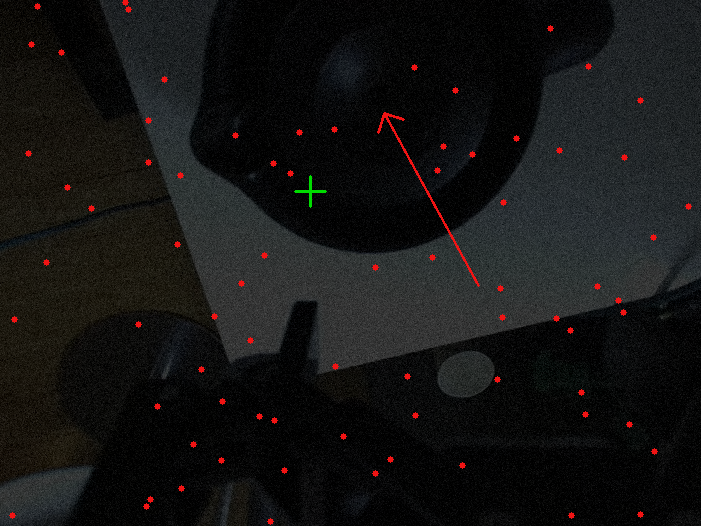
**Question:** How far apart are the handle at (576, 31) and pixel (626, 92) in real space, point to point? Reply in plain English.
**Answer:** That's roughly 20.7 cm.

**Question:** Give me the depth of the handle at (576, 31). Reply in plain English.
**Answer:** Approximately 22.0 cm.

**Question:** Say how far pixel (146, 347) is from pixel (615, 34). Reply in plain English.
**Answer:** The distance is about 133.0 cm.

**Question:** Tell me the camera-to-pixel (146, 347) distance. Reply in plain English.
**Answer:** It's roughly 142.3 cm from the lens.

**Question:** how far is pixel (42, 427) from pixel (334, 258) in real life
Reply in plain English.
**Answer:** Around 142.8 cm, point to point.

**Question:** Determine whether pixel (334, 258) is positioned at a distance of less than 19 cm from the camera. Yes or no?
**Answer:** No.

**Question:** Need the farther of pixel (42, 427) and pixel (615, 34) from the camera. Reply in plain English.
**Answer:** Pixel (42, 427) is farther.

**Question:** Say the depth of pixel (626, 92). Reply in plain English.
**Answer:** The depth is 39.3 cm.

